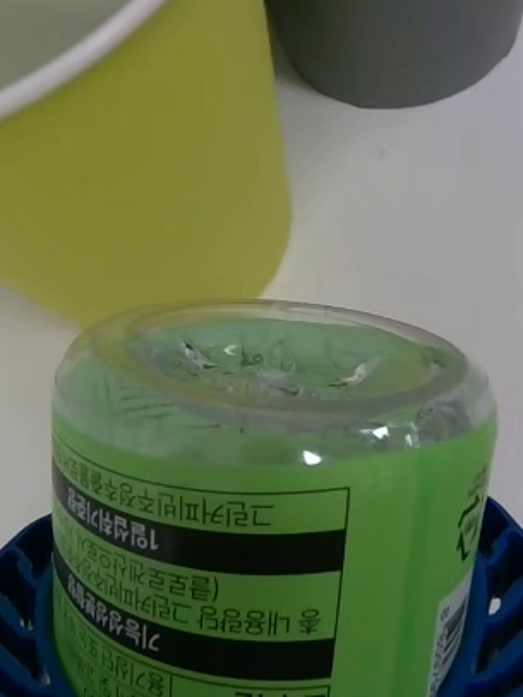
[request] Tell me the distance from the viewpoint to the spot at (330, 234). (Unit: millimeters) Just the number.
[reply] 391
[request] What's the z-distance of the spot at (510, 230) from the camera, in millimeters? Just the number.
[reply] 365
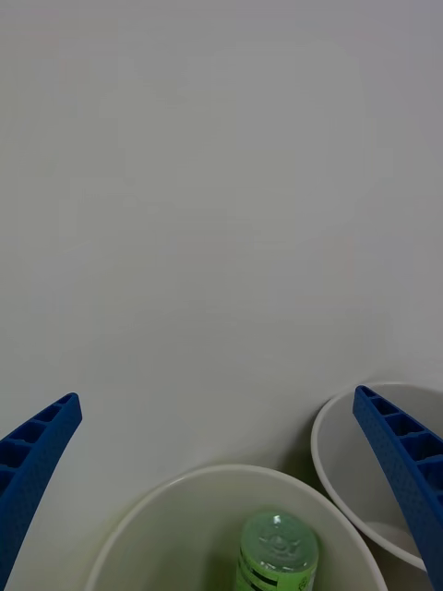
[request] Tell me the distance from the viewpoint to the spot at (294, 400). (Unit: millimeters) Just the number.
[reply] 382
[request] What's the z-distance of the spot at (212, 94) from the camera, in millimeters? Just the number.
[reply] 245
